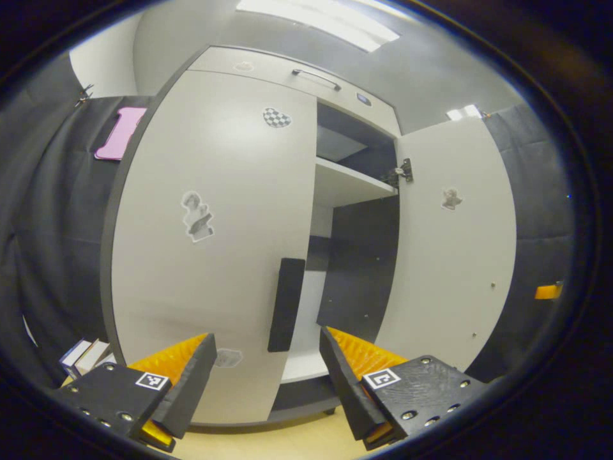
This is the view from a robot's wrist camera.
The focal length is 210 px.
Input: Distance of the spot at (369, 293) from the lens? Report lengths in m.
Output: 0.531
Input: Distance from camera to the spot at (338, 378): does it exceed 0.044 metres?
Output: yep
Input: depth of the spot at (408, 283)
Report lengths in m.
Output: 0.426
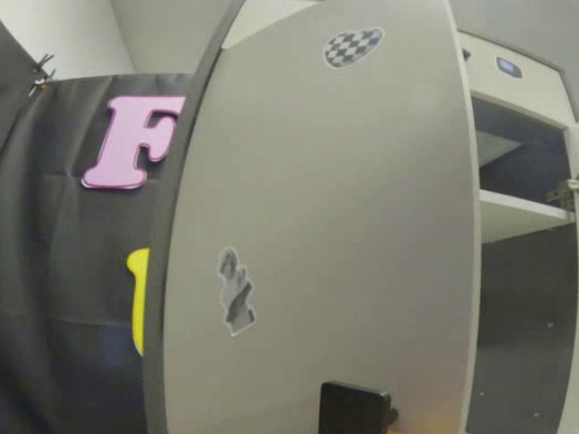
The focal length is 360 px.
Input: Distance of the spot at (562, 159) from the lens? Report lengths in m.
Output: 0.387
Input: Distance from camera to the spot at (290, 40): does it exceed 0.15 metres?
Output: yep
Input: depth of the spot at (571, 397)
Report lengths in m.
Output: 0.274
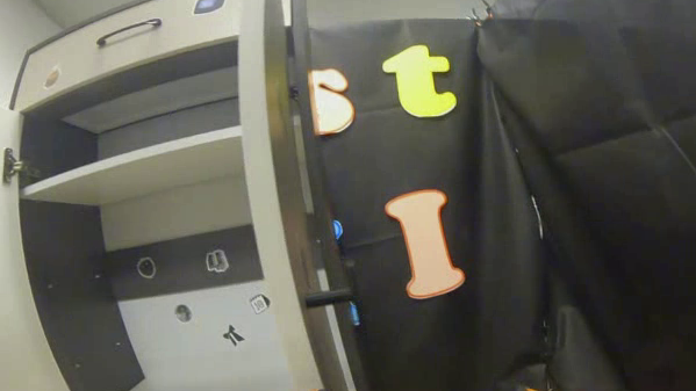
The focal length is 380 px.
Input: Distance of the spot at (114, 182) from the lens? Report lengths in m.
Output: 0.452
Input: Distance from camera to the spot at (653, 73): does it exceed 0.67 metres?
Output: nope
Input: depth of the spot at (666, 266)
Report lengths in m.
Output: 0.418
